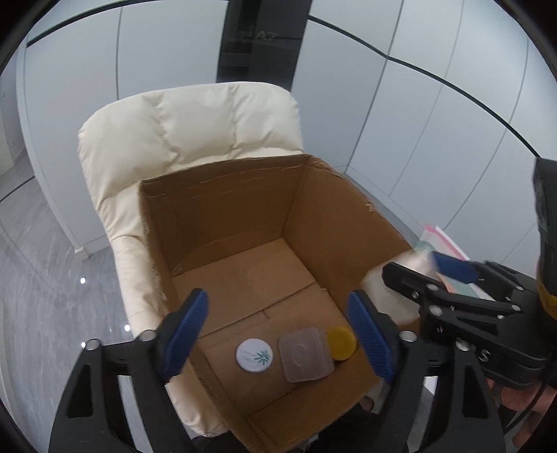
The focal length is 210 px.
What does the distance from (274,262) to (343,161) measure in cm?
138.6

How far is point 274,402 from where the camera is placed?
0.855 ft

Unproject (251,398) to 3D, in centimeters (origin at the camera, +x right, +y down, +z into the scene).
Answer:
(-4.0, 25.4, 26.0)

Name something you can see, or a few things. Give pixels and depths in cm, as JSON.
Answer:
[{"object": "cream padded chair", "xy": [191, 122], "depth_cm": 37.2}, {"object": "barcode", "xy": [383, 297], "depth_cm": 15.6}, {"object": "yellow disc", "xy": [342, 343], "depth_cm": 29.2}, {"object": "striped cloth", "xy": [449, 244], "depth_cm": 56.6}, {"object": "open cardboard box", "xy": [226, 202], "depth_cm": 33.3}, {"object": "translucent square lid", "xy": [305, 354], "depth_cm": 28.3}]

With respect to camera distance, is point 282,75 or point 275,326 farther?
point 282,75

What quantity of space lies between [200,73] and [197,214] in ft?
2.113

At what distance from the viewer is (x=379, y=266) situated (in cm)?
29.5

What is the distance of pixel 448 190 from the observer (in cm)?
100.1

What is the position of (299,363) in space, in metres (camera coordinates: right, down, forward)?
(0.034, 0.196, 0.285)

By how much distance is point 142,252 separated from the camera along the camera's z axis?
0.301 m

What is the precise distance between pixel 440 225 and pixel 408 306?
4.627 ft

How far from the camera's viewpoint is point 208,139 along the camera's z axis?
413mm

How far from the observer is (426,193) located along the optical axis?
115.0cm

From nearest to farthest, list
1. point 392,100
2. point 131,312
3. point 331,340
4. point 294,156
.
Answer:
point 131,312 < point 331,340 < point 294,156 < point 392,100

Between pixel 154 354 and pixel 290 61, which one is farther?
pixel 290 61

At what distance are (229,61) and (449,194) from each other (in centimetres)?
139.7

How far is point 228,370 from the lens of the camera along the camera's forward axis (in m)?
0.284

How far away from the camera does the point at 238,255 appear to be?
44.0 cm
